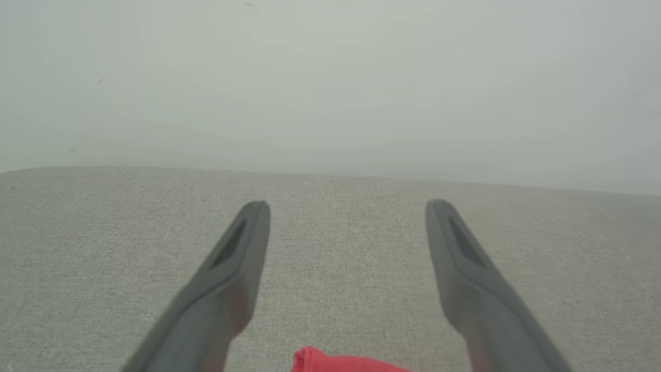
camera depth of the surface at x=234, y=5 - 0.535 meters
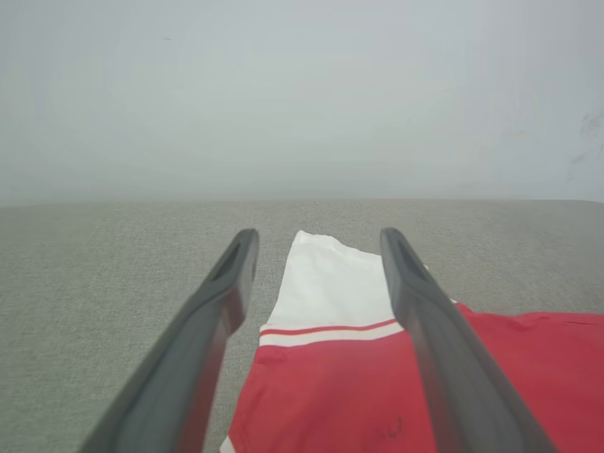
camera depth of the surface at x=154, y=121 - 0.492 meters
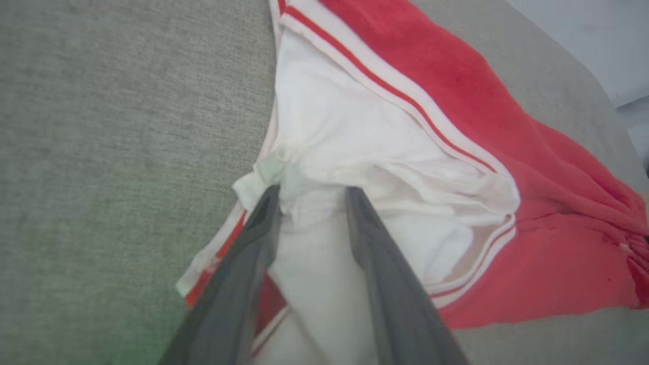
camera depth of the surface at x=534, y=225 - 0.180 meters
